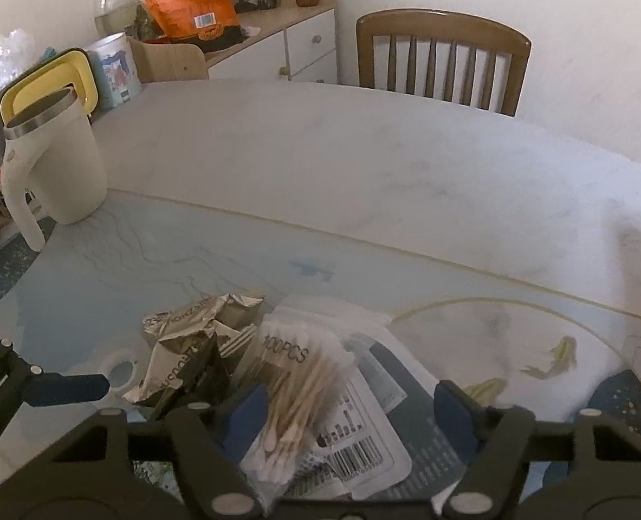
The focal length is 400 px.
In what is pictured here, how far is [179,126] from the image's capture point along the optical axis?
1.818ft

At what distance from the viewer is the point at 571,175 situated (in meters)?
0.350

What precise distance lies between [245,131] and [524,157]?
1.106 ft

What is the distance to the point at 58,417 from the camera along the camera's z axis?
245mm

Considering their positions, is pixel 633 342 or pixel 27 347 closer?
pixel 633 342

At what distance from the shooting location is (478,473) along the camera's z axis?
2.35 inches

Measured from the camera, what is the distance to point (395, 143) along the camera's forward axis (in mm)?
424

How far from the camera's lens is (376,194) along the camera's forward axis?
1.198 ft

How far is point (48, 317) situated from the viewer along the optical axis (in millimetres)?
322

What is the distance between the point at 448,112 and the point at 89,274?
44.6 centimetres

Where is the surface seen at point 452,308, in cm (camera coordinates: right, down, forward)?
(9.0, 3.2, 26.5)

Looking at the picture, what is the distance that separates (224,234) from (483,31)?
831 millimetres

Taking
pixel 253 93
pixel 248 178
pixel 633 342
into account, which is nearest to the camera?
pixel 633 342

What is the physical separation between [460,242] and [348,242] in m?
0.090

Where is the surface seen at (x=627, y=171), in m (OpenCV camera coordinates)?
(0.333, -0.108, 0.345)

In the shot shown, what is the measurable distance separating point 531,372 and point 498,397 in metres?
0.029

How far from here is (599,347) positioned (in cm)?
22.0

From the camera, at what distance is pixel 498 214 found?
1.063 ft

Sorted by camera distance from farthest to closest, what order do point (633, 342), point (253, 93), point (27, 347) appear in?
point (253, 93)
point (27, 347)
point (633, 342)

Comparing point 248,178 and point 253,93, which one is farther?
point 253,93

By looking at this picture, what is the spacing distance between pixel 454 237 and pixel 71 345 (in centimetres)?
33.5

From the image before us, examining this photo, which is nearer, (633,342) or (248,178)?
(633,342)

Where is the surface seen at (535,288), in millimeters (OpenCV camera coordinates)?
(155, 18, 264)
